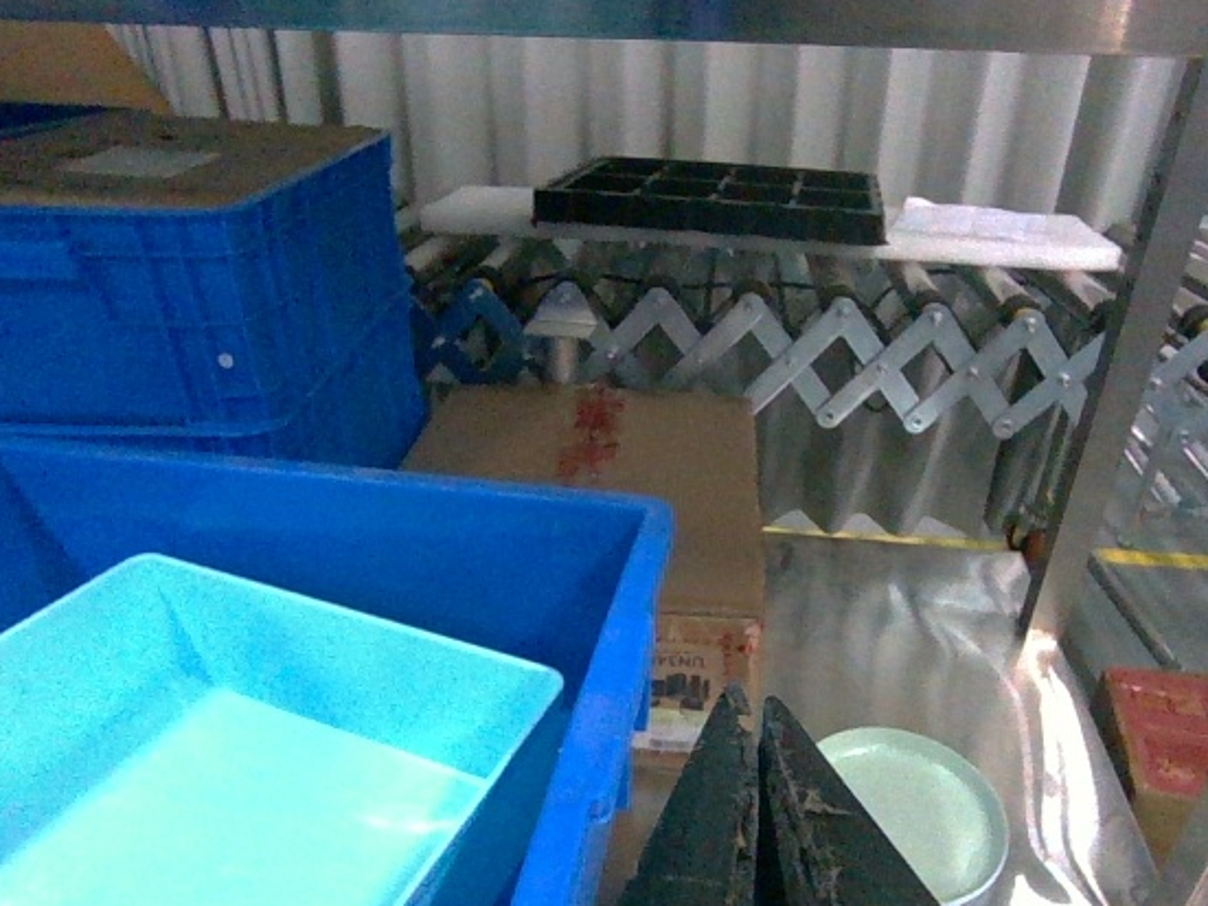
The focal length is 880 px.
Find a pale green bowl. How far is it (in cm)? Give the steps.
Pixel: (913, 803)
Edge pixels: (873, 727), (995, 882)
Apparent span = √((995 - 873)² + (882 - 727)²) = 197 px
True span ≈ 17.4 cm
Distance from the camera = focal length · true span / apparent span = 880 · 17.4 / 197 = 77.7 cm
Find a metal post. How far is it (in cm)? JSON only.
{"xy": [1125, 310], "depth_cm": 79.6}
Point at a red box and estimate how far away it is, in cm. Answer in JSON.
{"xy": [1191, 722], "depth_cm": 97.0}
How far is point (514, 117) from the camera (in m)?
1.586
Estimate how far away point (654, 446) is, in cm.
97.2
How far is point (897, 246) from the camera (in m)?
1.143
